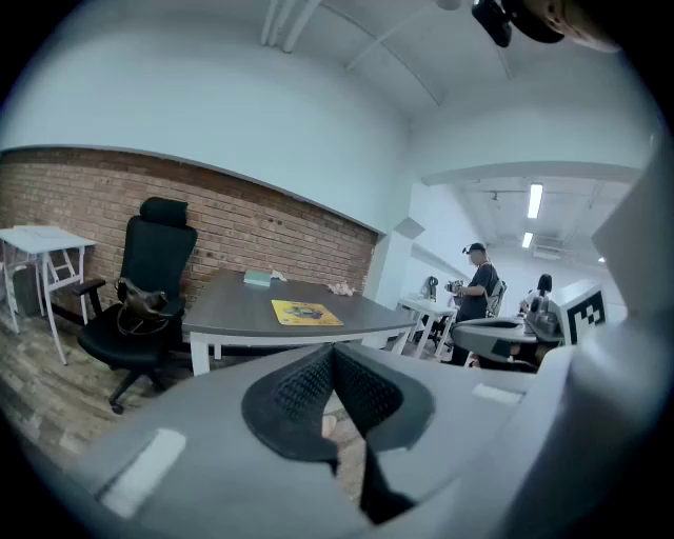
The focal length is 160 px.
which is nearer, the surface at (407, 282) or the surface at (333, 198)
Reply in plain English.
The surface at (333, 198), I think.
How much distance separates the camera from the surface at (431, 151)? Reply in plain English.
Roughly 138 cm.
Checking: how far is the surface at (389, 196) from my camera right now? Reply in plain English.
158 cm.
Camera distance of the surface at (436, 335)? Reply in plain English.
Looks like 230 cm.
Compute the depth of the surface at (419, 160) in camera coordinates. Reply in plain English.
Somewhere near 150 cm.
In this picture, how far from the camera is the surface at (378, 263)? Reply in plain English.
Maybe 167 cm.
